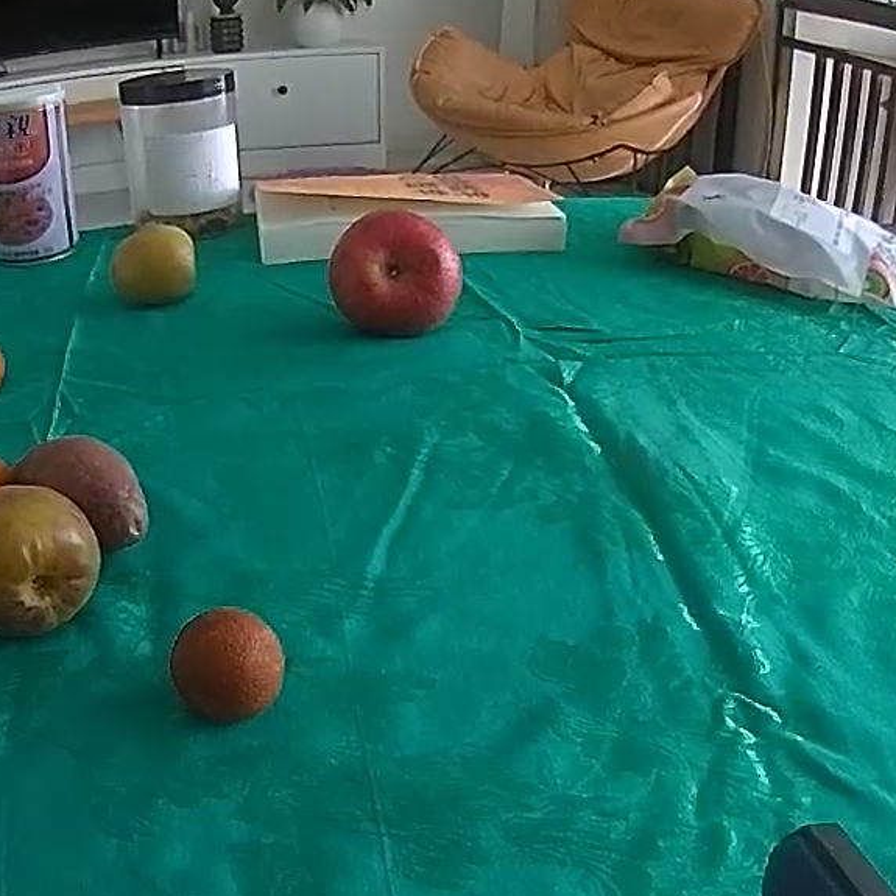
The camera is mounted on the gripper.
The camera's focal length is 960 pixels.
If the robot shifts sideways to the camera's right, does it go toward or away from the brown fruit at (22,555)? Away from
Packing a shelf left to right in the order shown in the photo, does the red apple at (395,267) go in before or after the brown fruit at (22,555)? After
If a second camera were placed far out along the first camera's view direction, facing back at it, which object would it see as more distant, the red apple or the brown fruit at (22,555)? The brown fruit
Trimming the image from the top edge downward, which of the red apple or the brown fruit at (22,555) stays visible longer? The brown fruit
